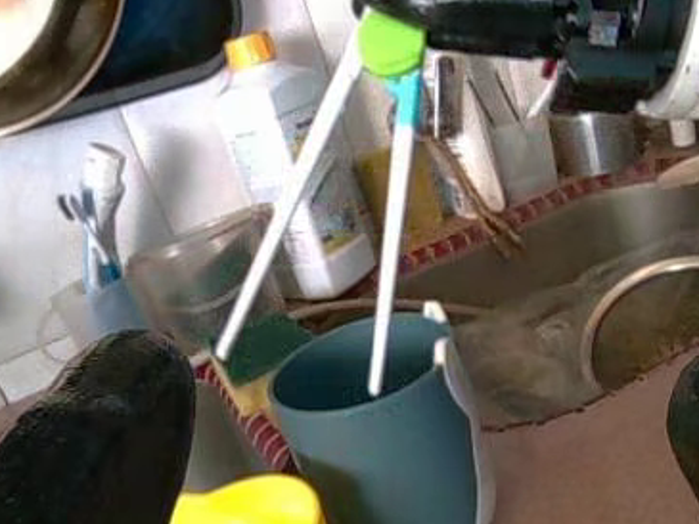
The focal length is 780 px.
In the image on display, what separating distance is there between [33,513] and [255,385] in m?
0.459

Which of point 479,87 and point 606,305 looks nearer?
point 606,305

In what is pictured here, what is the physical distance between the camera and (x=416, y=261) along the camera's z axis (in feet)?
2.375

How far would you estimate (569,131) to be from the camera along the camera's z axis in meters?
0.793

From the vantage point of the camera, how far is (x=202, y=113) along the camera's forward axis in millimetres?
708

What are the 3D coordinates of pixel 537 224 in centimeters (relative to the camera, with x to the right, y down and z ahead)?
(18.3, -3.7, 75.6)

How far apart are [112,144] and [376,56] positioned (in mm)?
460

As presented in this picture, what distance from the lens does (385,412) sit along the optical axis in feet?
0.938

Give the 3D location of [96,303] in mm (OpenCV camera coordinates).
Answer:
(-206, 34, 635)

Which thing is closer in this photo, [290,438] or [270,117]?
[290,438]

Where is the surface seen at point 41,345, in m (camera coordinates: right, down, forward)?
(-0.272, 0.074, 0.687)

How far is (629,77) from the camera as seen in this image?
25.9 cm

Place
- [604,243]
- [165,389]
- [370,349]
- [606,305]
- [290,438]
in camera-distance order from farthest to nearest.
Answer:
[604,243] > [606,305] > [370,349] > [290,438] > [165,389]

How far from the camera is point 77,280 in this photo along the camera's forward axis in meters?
0.687

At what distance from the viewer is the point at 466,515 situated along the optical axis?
312 millimetres

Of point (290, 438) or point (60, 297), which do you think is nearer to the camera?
point (290, 438)

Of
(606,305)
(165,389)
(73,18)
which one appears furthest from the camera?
(606,305)

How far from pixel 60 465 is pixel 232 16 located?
64.7cm

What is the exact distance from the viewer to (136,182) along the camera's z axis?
695 millimetres

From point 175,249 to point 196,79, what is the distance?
17.1 cm

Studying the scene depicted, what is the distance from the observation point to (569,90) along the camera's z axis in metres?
0.268

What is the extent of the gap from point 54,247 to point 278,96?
0.236 m

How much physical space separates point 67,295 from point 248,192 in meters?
0.174
